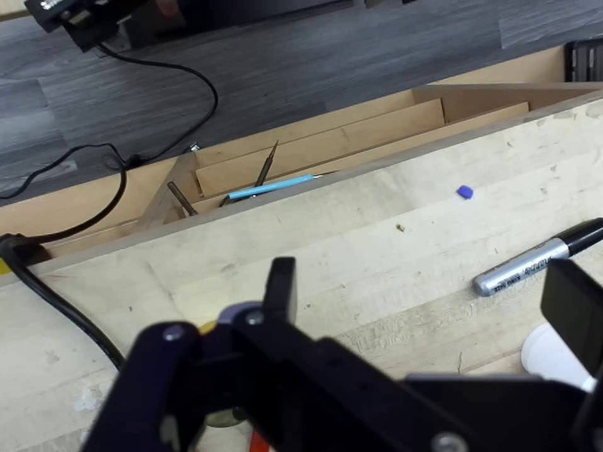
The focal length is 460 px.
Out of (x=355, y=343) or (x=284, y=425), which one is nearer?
(x=284, y=425)

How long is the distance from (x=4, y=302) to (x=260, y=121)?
94.6cm

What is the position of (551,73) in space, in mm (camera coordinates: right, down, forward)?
(652, -399, 1159)

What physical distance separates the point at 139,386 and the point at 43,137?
49.48 inches

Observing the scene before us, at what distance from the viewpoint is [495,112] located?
743 mm

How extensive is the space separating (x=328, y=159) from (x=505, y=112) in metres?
0.39

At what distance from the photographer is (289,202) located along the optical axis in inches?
14.80

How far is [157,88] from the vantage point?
3.842ft

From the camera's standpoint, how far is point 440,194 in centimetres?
39.5

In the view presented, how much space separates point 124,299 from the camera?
37.6 centimetres

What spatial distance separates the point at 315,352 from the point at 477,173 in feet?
1.13

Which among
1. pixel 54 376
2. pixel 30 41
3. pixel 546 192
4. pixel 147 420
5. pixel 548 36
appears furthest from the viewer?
pixel 548 36

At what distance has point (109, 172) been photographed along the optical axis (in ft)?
3.98

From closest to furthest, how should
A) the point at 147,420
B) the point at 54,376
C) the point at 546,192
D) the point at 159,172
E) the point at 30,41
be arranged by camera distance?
the point at 147,420 → the point at 54,376 → the point at 546,192 → the point at 159,172 → the point at 30,41

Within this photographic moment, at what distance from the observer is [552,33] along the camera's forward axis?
1285mm

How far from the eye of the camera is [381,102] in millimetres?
1102

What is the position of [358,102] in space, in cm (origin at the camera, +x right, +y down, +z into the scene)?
(15.9, -34.2, 126.2)

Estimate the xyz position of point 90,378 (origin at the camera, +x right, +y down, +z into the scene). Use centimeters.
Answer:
(-17.1, 12.4, 38.8)

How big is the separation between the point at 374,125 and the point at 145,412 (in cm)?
99.2

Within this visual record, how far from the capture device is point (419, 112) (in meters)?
1.03

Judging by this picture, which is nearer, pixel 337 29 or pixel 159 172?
pixel 159 172

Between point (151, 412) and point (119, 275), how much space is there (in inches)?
12.06

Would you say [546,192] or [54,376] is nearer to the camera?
[54,376]
